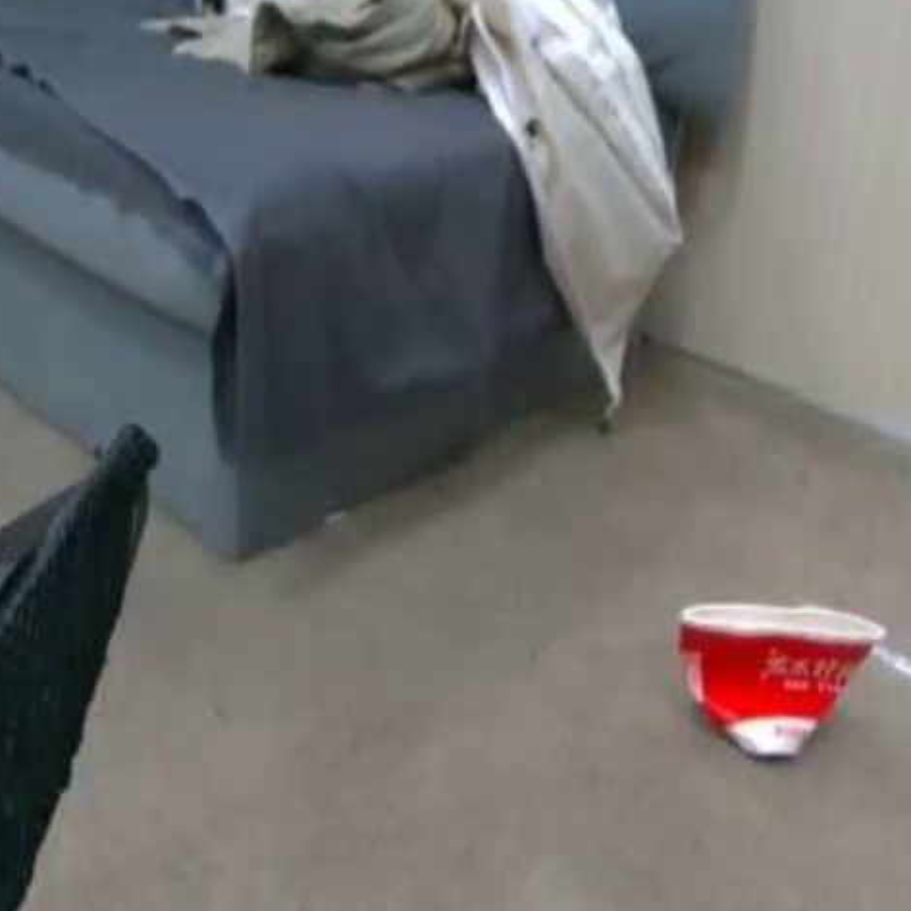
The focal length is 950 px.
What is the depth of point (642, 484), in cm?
106.7
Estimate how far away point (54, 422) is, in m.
1.038
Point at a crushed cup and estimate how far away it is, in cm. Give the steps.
Pixel: (777, 676)
Opposite edges: (686, 680), (850, 680)
Apparent size = 850 - 686 = 164 px
Physical size ≈ 12.7 cm
Depth = focal length * physical size / apparent size = 950 * 12.7 / 164 = 73.6 cm
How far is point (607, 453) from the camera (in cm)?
111.9
